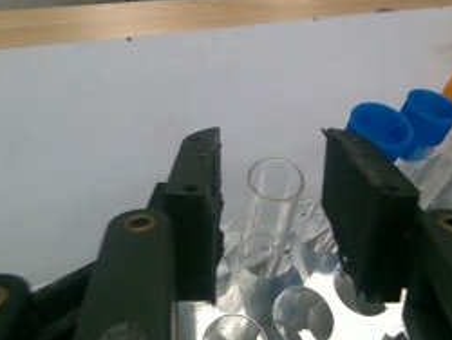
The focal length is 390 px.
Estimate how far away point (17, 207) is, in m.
0.208
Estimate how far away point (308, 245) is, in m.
0.134
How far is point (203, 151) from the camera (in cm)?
9.7
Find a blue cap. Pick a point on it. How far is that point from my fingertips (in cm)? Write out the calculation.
Where the fingertips would meet: at (266, 181), depth: about 11.4 cm
Blue cap: at (431, 113), depth: about 12.1 cm
Forward = object depth - fingertip depth = 12.1 - 11.4 = 0.7 cm
Right of the fingertips: about 5.2 cm
Down from the fingertips: about -2.1 cm
Distance = sqrt(forward^2 + right^2 + down^2) = sqrt(0.7^2 + 5.2^2 + (-2.1)^2) = 5.7 cm
